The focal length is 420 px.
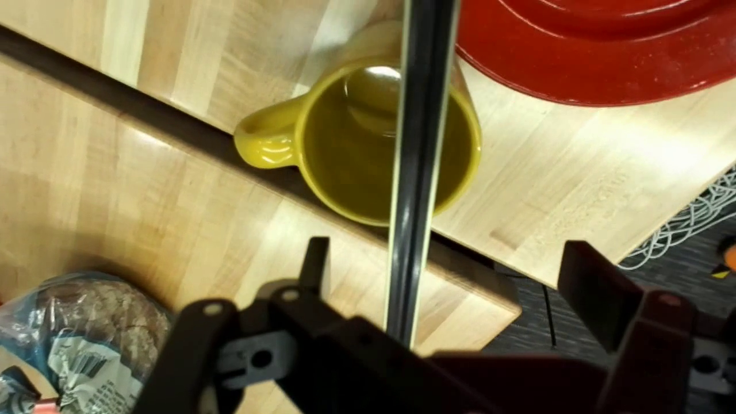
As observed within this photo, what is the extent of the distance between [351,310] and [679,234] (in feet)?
4.914

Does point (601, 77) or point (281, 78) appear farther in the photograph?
point (281, 78)

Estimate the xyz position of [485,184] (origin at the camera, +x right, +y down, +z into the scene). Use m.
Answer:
(0.089, -0.018, 0.321)

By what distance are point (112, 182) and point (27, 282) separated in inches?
8.52

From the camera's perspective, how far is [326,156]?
0.238 metres

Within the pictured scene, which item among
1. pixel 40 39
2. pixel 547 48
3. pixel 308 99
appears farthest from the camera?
pixel 40 39

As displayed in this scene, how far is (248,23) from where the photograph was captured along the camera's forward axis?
28.0cm

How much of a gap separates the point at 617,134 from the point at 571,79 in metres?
0.068

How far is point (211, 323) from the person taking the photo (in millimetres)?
99

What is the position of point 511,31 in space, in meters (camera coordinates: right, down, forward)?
(0.082, -0.101, 0.243)

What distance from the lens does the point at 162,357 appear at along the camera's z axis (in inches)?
3.49

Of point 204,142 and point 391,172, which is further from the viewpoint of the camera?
point 204,142

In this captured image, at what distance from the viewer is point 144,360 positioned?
411 millimetres

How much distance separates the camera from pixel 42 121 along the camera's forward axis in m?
0.349

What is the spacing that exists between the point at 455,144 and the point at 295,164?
0.084 metres

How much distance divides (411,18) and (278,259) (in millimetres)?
307

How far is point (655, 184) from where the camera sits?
0.302m

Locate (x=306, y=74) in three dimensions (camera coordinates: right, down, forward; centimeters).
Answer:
(-4.4, -9.3, 29.3)

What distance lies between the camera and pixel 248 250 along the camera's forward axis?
0.397 metres

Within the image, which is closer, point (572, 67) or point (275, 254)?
point (572, 67)

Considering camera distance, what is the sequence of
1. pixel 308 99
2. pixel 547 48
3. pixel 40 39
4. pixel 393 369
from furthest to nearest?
pixel 40 39 > pixel 547 48 > pixel 308 99 > pixel 393 369

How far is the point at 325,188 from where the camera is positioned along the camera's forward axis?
0.222m

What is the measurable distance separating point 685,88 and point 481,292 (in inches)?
8.77
